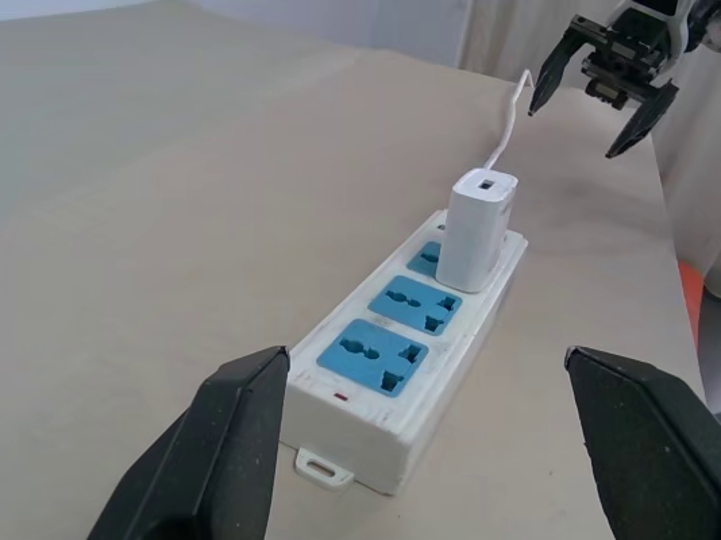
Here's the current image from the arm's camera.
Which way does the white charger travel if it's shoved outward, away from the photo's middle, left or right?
Right.

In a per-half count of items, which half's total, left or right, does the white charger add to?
Right.

